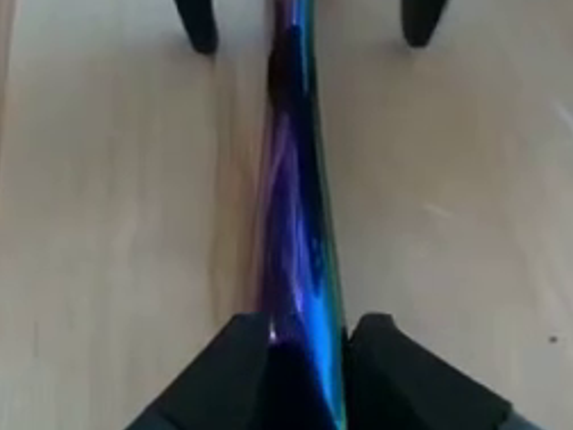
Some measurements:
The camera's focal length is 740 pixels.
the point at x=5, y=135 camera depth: 130 millimetres
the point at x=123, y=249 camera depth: 118 millimetres
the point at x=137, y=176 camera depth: 127 millimetres
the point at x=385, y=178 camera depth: 129 millimetres
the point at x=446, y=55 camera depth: 148 millimetres
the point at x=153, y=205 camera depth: 124 millimetres
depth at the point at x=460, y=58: 148 millimetres
